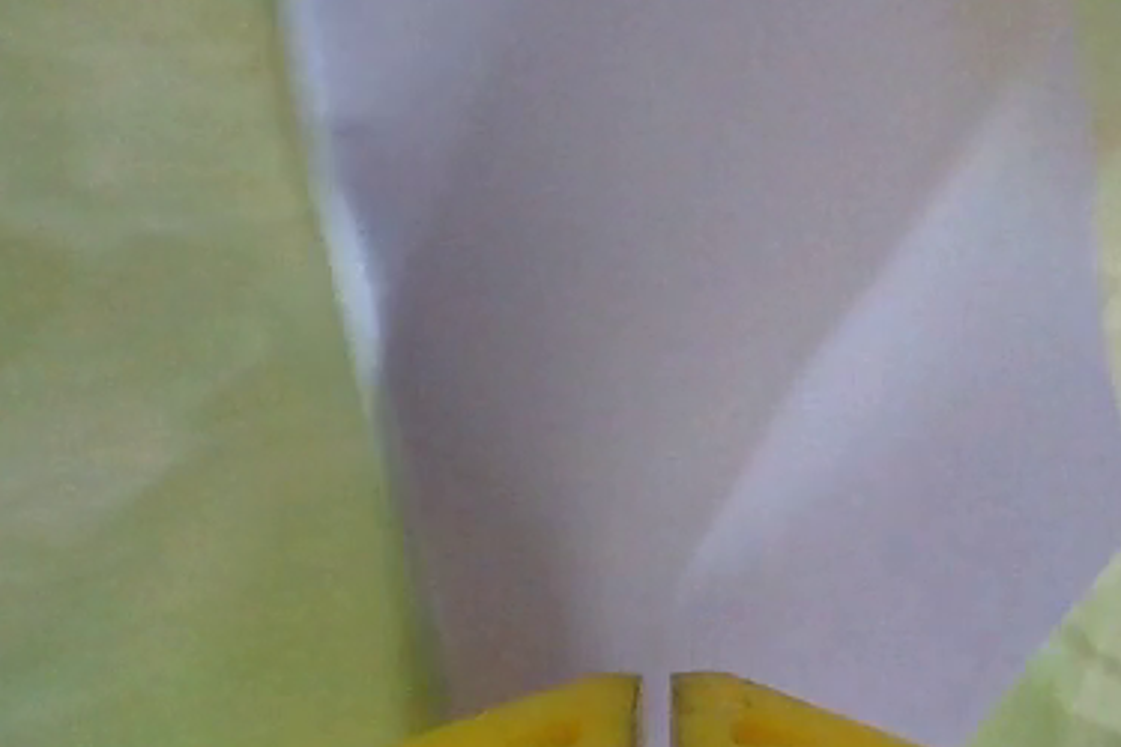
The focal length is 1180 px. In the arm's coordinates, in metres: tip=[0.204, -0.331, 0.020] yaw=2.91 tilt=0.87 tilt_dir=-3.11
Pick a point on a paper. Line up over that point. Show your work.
Paper: at (692, 97)
Going straight down, the gripper lands at: (625, 639)
Offset right in the picture ≈ 0.011 m
Offset up in the picture ≈ 0.043 m
Picture right, in the arm's axes = (cos(yaw), sin(yaw)) = (cos(2.91), sin(2.91)) = (-0.973, 0.230)
Picture up, in the arm's axes = (-sin(yaw), cos(yaw)) = (-0.230, -0.973)
Move = offset right × picture right + offset up × picture up = 0.011 × (-0.973, 0.230) + 0.043 × (-0.230, -0.973) = (-0.021, -0.039) m
Target = tip + move = (0.204, -0.331) + (-0.021, -0.039) = (0.183, -0.370) m
Length of the move = √((-0.021)² + (-0.039)²) = 0.044 m
Lined up to begin with (within 0.02 m)? 0.044 ≥ 0.02, so no
